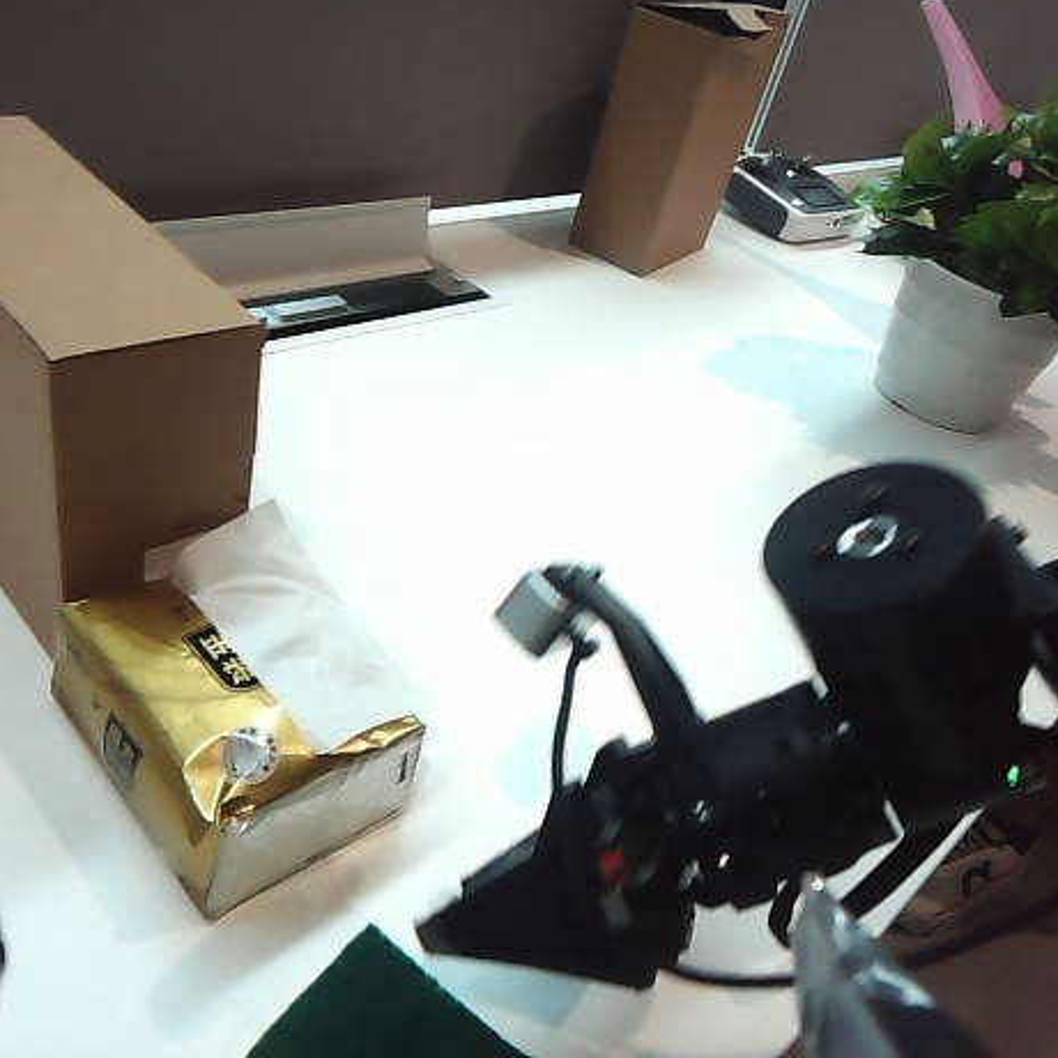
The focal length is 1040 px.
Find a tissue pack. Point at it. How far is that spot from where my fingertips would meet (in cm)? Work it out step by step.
Where the fingertips would meet: at (393, 927), depth ≈ 9.5 cm
Tissue pack: at (212, 764), depth ≈ 39.7 cm
Ahead = object depth - fingertip depth = 39.7 - 9.5 = 30.2 cm
Right of the fingertips ≈ -9.8 cm
Down from the fingertips ≈ 5.9 cm
Straight-line distance = √(ahead² + right² + down²) = √(30.2² + (-9.8)² + 5.9²) = 32.3 cm
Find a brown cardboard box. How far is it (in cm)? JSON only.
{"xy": [70, 373], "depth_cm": 38.9}
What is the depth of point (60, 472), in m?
0.412
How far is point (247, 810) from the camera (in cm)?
38.6
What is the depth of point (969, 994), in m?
1.382
